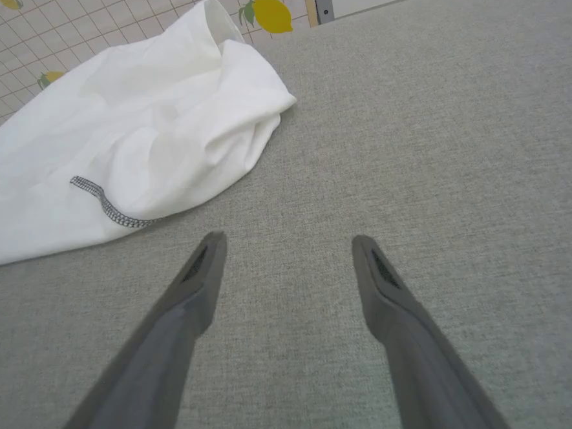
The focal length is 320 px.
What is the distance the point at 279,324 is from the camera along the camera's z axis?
0.514 ft

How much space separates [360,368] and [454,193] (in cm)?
10.5

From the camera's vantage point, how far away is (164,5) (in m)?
0.708

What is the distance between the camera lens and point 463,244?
15.9 centimetres

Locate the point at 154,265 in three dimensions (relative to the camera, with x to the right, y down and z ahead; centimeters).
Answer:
(-8.1, 3.2, 19.4)

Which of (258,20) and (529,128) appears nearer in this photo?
(529,128)

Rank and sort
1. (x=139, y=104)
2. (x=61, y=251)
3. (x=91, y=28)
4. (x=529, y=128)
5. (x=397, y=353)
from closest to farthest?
(x=397, y=353)
(x=529, y=128)
(x=61, y=251)
(x=139, y=104)
(x=91, y=28)

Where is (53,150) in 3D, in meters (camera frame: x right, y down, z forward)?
(-0.215, -0.059, 0.281)

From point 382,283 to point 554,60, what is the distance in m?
0.236

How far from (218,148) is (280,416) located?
0.485 ft

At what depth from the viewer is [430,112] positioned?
212 mm

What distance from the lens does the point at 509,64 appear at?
0.219 metres

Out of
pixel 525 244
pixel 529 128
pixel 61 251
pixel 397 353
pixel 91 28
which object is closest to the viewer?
pixel 397 353

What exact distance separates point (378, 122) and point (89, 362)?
22.9 centimetres

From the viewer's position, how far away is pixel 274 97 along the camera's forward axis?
0.722 feet

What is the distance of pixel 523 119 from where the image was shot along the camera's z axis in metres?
0.193

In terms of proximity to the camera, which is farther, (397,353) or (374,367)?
(374,367)

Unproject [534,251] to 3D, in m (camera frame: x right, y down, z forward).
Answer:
(0.116, 0.017, 0.150)

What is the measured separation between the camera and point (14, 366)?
0.177 meters

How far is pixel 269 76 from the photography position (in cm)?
23.0

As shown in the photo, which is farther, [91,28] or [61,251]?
[91,28]

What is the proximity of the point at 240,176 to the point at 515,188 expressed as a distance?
0.159 m

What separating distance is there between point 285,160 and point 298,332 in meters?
0.114
